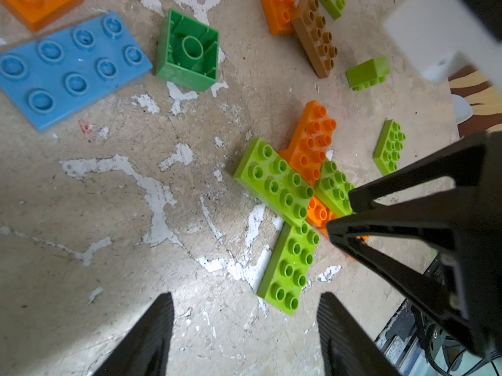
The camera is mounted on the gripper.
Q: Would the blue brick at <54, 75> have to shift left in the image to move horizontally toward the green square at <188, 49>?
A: no
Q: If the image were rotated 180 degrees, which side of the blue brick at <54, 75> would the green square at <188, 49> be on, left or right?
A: left
